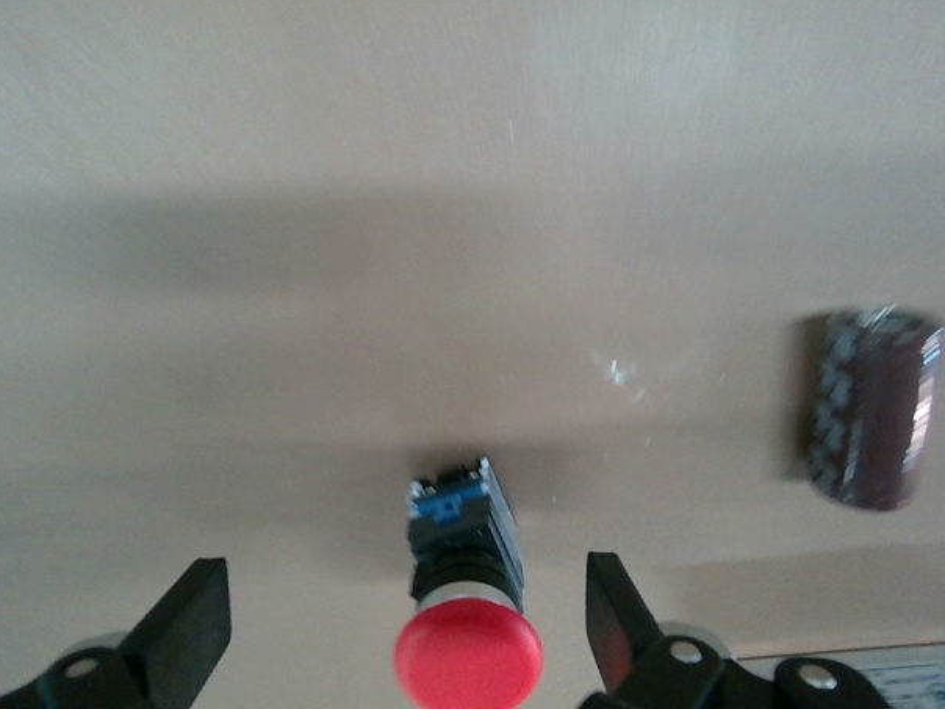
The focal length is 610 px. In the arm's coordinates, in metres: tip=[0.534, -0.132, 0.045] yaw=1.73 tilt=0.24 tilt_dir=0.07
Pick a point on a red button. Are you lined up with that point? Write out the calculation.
Red button: at (467, 653)
Going straight down, the gripper lands at: (420, 487)
Gap right in the image ~ 0.016 m
Gap up in the image ~ -0.011 m
Image right, in the arm's axes = (cos(yaw), sin(yaw)) = (cos(1.73), sin(1.73)) = (-0.159, 0.987)
Image up, in the arm's axes = (-sin(yaw), cos(yaw)) = (-0.987, -0.159)
Move = gap right * image right + gap up * image up = 0.016 * (-0.159, 0.987) + (-0.011) * (-0.987, -0.159) = (0.008, 0.018) m
Target = tip + move = (0.534, -0.132) + (0.008, 0.018) = (0.542, -0.114) m
Distance to move = sqrt(0.008**2 + 0.018**2) = 0.01970 m
Lined up (within 0.02 m)? 0.01970 < 0.02, so yes
